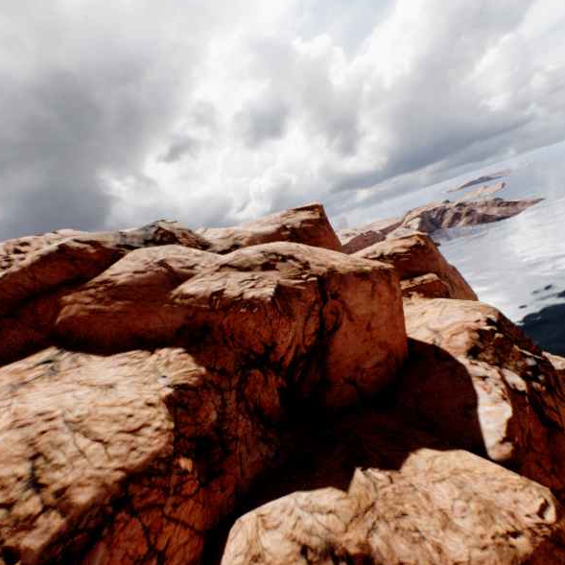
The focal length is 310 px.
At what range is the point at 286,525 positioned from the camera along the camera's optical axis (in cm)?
1076

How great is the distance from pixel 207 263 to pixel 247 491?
1348 cm

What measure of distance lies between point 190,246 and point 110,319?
8.33 meters

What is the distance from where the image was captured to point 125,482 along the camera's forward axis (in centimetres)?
914

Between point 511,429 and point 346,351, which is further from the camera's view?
point 346,351

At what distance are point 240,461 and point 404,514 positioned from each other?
6.74 meters

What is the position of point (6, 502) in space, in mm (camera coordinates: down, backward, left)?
(5606, -7727, 7044)

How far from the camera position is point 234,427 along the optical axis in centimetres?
1416

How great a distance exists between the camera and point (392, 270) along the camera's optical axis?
2450 cm

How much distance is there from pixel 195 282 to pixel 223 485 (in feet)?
35.4

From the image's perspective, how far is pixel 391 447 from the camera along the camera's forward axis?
14.7 metres

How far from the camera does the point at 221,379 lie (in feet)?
50.2

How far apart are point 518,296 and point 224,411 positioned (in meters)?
62.9

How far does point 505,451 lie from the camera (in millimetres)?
15539

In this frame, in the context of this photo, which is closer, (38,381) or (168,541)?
(168,541)

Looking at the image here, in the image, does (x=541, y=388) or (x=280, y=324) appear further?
(x=541, y=388)

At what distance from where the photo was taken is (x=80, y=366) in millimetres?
14519

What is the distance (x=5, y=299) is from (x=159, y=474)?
14.9m

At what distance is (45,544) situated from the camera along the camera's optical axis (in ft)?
23.9

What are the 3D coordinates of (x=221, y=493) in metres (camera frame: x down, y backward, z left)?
(8.46, -12.21, 2.47)

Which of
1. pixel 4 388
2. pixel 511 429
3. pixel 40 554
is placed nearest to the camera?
pixel 40 554

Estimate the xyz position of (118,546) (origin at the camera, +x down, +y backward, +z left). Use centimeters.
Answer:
(717, -825, 446)

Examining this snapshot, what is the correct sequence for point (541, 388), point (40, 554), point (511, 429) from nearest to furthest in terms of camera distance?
point (40, 554) → point (511, 429) → point (541, 388)
